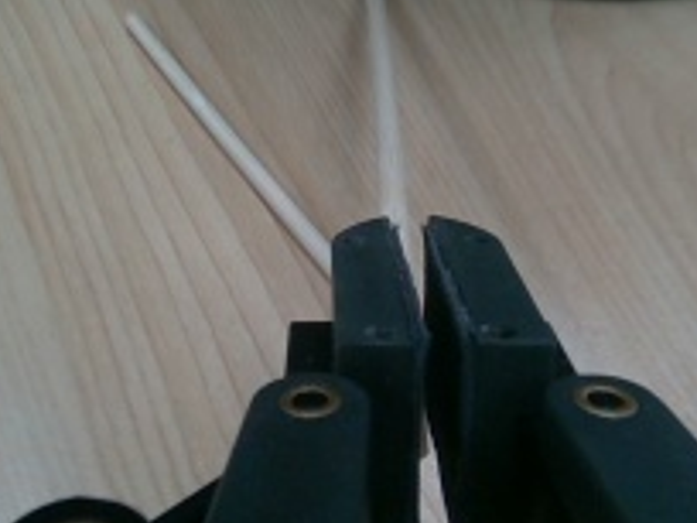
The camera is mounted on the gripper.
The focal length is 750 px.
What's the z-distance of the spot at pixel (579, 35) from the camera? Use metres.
The camera is 0.231 m from the spot at pixel (579, 35).
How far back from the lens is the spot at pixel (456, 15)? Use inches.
I'd say 9.4 in.
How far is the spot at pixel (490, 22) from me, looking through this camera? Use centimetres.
Approximately 23.7 cm.
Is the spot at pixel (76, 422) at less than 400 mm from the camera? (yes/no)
yes
